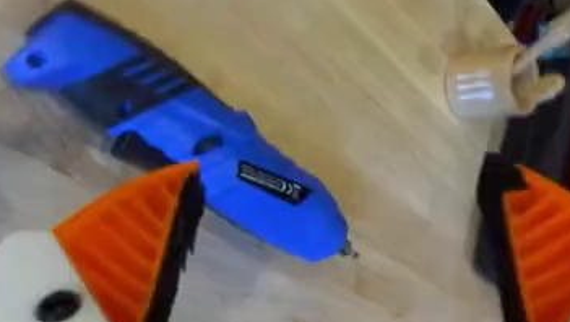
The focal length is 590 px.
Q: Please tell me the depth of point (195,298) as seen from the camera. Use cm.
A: 32.7 centimetres
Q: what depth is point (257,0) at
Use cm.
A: 35.8 centimetres
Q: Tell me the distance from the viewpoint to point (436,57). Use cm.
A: 48.0 centimetres
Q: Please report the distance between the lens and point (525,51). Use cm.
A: 46.5 centimetres
